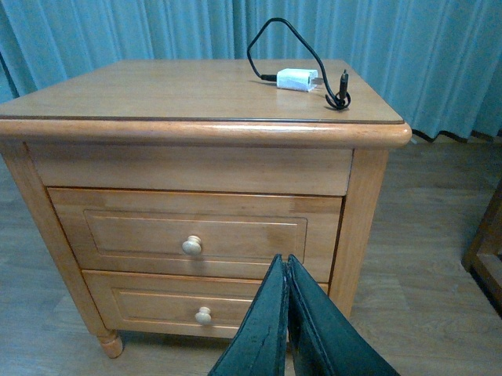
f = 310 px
**Which way should the dresser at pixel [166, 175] slide to get closer to the centre of the photo, left or right?
[A] left
[B] right**
B

**A card covers exactly one half of the image, left or right. Which half must it be if the dresser is hidden?
[A] left
[B] right**
A

**A scan reads the image's pixels row by row starting from the top. Which does it reach first, the round knob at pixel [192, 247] or the dresser?
[A] the round knob
[B] the dresser**
B

